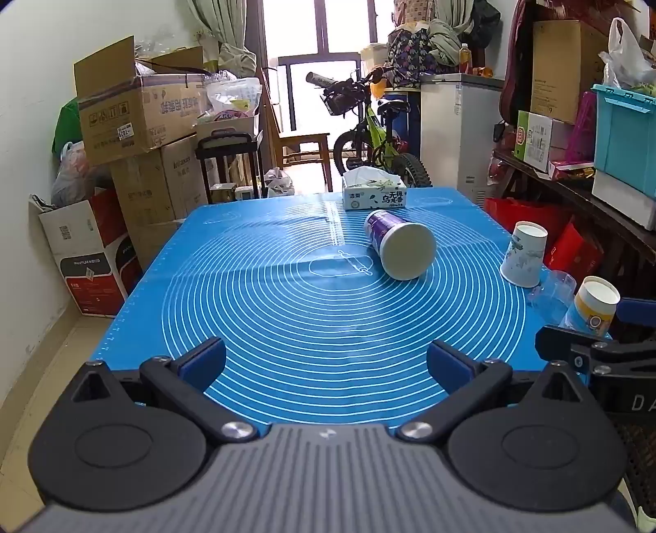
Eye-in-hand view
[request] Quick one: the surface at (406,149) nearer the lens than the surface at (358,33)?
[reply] yes
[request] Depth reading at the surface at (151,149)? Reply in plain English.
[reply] About 0.73 m.
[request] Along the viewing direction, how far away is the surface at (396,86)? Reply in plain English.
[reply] I'd estimate 1.82 m.
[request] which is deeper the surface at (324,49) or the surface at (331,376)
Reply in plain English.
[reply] That's the surface at (324,49).
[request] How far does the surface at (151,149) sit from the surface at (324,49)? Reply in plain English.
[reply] They're about 2.67 m apart.
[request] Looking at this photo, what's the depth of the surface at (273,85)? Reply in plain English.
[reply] Its depth is about 2.29 m.
